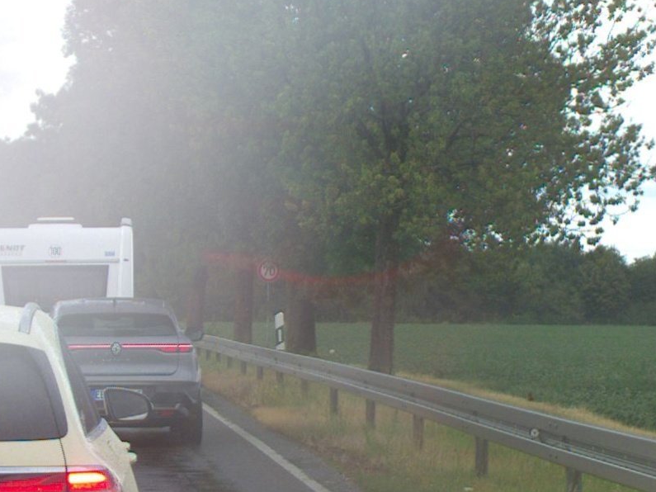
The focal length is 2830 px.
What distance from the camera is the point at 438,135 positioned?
177 ft

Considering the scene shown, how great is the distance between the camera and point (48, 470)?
887 centimetres

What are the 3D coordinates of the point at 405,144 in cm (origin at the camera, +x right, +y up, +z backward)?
(153, 199, -5656)

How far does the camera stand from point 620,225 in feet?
176

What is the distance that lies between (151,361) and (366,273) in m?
43.1

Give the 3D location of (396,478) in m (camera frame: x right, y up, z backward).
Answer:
(0.54, -1.82, -22.36)

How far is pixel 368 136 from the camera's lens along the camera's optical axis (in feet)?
195

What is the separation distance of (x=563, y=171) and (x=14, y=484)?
43.6 metres

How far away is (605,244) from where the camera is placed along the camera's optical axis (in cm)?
5378

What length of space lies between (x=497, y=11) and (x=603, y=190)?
618 centimetres

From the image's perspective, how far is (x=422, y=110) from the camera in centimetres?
5744

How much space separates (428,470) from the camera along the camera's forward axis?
78.1 ft

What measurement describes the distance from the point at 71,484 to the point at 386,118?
44.0 metres

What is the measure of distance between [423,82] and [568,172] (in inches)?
149

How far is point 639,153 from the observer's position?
54838 millimetres

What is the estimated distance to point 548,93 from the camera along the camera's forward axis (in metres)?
60.7

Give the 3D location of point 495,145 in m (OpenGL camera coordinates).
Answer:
(3.40, 2.03, -58.02)
